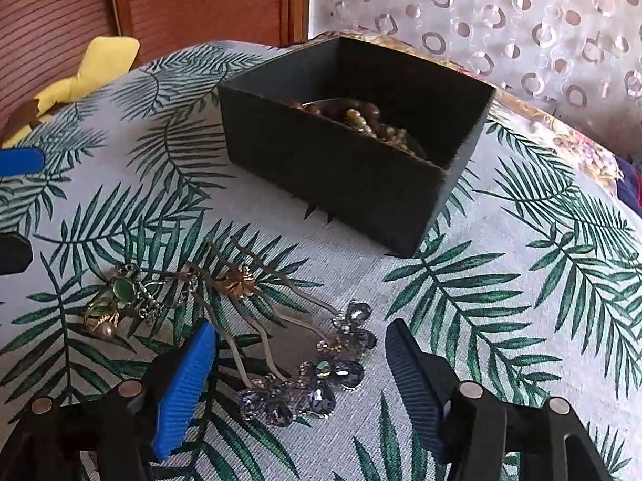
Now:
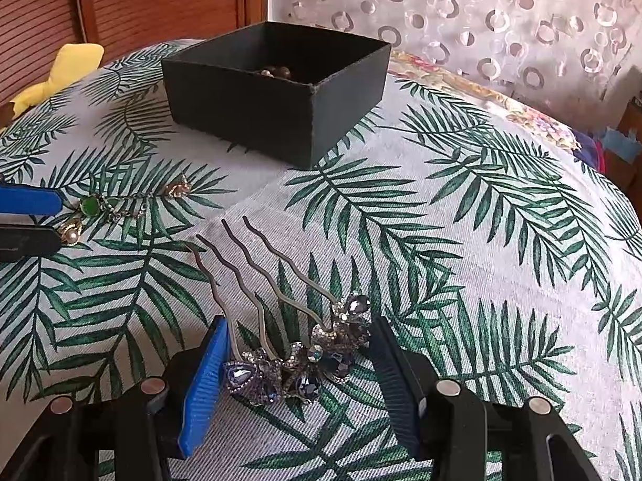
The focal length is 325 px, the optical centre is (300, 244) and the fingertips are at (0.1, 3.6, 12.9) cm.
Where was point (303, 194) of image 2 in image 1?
[407, 298]
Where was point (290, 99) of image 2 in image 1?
[410, 179]
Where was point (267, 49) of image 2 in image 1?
[340, 71]
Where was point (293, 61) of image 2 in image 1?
[373, 94]
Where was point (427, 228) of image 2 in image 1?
[532, 342]
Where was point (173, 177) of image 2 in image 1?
[236, 252]
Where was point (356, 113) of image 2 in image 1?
[458, 177]
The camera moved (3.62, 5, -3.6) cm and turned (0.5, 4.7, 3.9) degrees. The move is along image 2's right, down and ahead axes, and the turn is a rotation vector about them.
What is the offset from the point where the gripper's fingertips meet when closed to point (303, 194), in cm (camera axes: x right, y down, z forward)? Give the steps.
In image 1: (407, 298)
Lens distortion: small
Without the rotation = (407, 298) rotated by (-0.5, -4.7, -3.9) degrees = (382, 293)
Disparity in y = 293 - 194 = 99 px
Pixels from centre = 293 - 244 = 49 px
Depth = (focal length · move down - pixels from centre · move ahead) / disparity = (325 · 5 - 49 · (-3.6)) / 99 = (1625 - (-176.4)) / 99 = 1801.4 / 99 = 18.2 cm
Right of the camera = (x - centre x) · depth / focal length = (303 - 300) · 18.2 / 325 = 0.2 cm
Down from the camera = (y - centre y) · depth / focal length = (194 - 244) · 18.2 / 325 = -2.8 cm
From the fingertips = (right, down, depth) - fingertips = (0.2, -2.8, 18.2) - (0.1, 3.6, 12.9) = (0.1, -6.4, 5.3) cm
Between the fingers? no
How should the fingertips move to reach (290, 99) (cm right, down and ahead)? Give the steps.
In image 1: (410, 179)
Lens distortion: small
Without the rotation = (410, 179) rotated by (-0.5, -4.7, -3.9) degrees = (376, 177)
Disparity in x = 376 - 290 = 86 px
Pixels from centre = 376 - 300 = 76 px
Depth = (focal length · move right - pixels from centre · move ahead) / disparity = (325 · 3.62 - 76 · (-3.6)) / 86 = (1176.5 - (-273.6)) / 86 = 1450.1 / 86 = 16.9 cm
Right of the camera ≈ -0.6 cm
Down from the camera ≈ -8.1 cm
From the fingertips = (right, down, depth) - fingertips = (-0.6, -8.1, 16.9) - (0.1, 3.6, 12.9) = (-0.7, -11.7, 4.0) cm
Between the fingers? no
